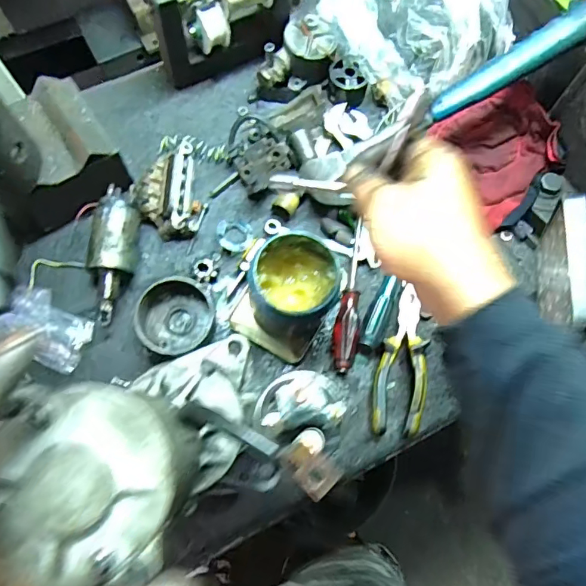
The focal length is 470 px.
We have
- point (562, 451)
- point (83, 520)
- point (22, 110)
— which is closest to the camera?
point (83, 520)

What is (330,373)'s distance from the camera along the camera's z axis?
52.5 cm

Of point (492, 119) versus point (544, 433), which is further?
point (492, 119)

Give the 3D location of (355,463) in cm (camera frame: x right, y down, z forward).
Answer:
(6.6, 18.0, 49.5)

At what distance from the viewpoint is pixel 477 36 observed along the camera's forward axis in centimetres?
55.1

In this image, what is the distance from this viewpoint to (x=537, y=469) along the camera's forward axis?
237 millimetres

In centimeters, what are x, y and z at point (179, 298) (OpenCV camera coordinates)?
(-13.0, 0.6, 53.8)

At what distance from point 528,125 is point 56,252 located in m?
0.571

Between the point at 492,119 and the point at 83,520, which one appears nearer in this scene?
the point at 83,520

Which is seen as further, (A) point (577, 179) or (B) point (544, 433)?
(A) point (577, 179)

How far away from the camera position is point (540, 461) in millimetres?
236

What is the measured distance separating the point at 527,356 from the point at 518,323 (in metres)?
0.017

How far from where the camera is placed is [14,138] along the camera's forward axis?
370 mm

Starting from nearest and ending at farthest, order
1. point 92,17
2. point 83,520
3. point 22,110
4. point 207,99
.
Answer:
point 83,520
point 22,110
point 207,99
point 92,17

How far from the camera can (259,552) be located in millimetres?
850

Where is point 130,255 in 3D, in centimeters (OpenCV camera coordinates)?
(-18.0, -4.2, 52.2)

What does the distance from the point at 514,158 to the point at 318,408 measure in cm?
45.1

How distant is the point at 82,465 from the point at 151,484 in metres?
0.028

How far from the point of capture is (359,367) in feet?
1.730

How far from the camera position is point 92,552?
184 millimetres

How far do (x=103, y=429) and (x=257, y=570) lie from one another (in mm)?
783

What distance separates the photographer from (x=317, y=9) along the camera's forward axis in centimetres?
59.0

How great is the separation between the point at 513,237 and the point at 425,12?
1.026 ft
